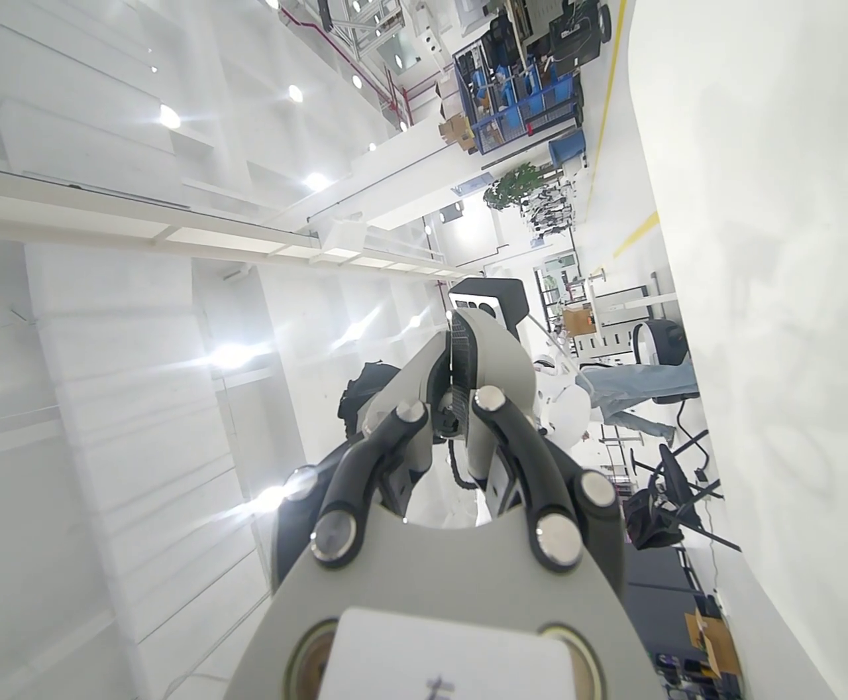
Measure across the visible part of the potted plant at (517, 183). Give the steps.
True span: about 108.9 cm
Opposite edges: (489, 207), (537, 168)
Span in the image = sqrt((537 - 489)^2 + (207 - 168)^2) = 62 px
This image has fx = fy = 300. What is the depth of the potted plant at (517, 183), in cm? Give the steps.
Depth = focal length * true span / span in the image = 300 * 108.9 / 62 = 526.9 cm
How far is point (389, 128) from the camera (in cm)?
623.4
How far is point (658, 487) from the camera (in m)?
2.23
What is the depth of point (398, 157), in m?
5.24
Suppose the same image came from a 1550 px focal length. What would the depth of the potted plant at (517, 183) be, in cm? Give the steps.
Depth = focal length * true span / span in the image = 1550 * 108.9 / 62 = 2722.5 cm
